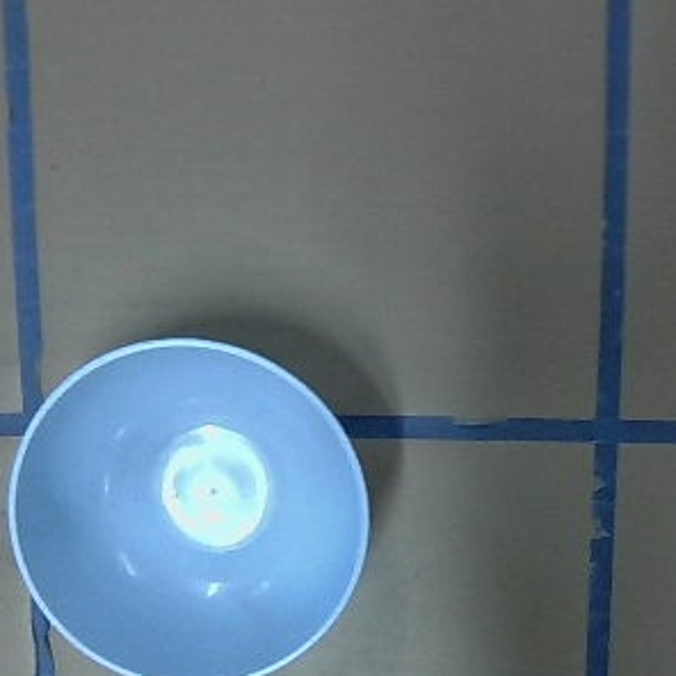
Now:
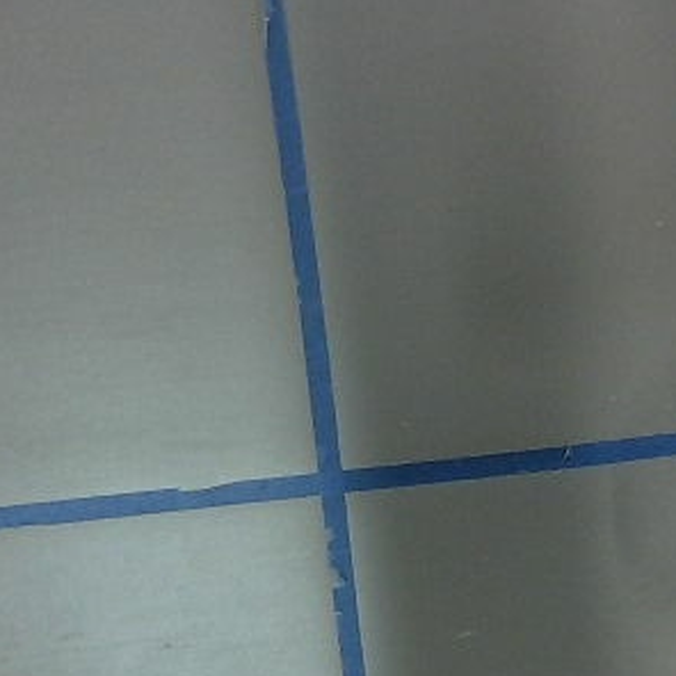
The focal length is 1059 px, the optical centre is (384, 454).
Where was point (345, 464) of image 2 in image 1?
[624, 414]
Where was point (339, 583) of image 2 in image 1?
[598, 534]
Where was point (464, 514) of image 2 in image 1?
out of view
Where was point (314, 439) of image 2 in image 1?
[596, 384]
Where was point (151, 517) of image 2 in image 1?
[422, 443]
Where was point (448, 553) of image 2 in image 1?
out of view
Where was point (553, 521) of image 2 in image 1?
out of view
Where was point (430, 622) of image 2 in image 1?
out of view
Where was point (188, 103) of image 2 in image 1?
[526, 35]
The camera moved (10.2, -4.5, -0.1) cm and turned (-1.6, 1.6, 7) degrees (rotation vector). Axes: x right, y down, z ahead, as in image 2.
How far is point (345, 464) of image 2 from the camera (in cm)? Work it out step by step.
Match in image 1: (624, 414)
Lens distortion: small
With the camera's turn undone = (624, 414) rotated by (1.6, -1.6, -7) degrees = (585, 358)
Shift in x = 585 − 345 = 240 px
Pixels from centre = 585 − 384 = 201 px
Depth = (focal length × move right − pixels from centre × move ahead) ÷ shift = (1059 × 10.2 − 201 × (-0.1)) ÷ 240 = (10801.8 − (-20.1)) ÷ 240 = 10821.9 ÷ 240 = 45.1 cm
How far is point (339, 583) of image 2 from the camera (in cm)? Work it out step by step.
Match in image 1: (598, 534)
Lens distortion: small
With the camera's turn undone = (598, 534) rotated by (1.6, -1.6, -7) degrees = (573, 479)
Shift in x = 573 − 339 = 234 px
Pixels from centre = 573 − 384 = 189 px
Depth = (focal length × move right − pixels from centre × move ahead) ÷ shift = (1059 × 10.2 − 189 × (-0.1)) ÷ 234 = (10801.8 − (-18.9)) ÷ 234 = 10820.7 ÷ 234 = 46.2 cm
